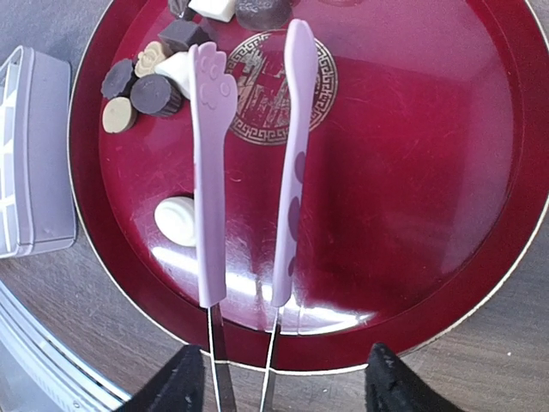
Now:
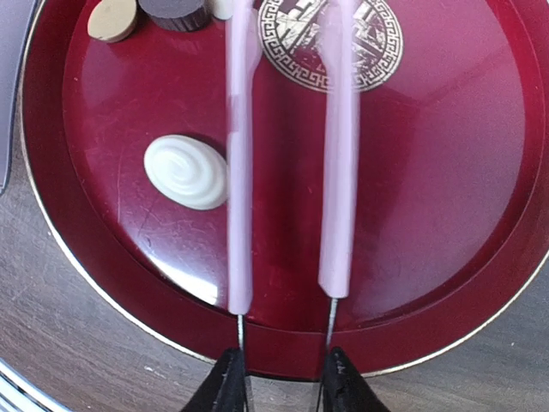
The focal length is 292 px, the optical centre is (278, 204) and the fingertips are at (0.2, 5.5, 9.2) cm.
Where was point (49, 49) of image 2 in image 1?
[83, 142]
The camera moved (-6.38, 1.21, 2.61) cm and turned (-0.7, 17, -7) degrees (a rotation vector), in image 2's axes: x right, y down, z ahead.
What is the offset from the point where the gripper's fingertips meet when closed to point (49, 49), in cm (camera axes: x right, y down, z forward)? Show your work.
Same point in image 1: (83, 142)
Lens distortion: too large to triangulate
Depth ≈ 10.2 cm
Right of the camera ≈ -11.8 cm
Down from the camera ≈ -7.9 cm
From the fingertips = (right, down, depth) - fingertips = (-11.8, -7.9, 10.2) - (0.2, 5.5, 9.2) = (-12.0, -13.4, 1.0) cm
Between the fingers? no
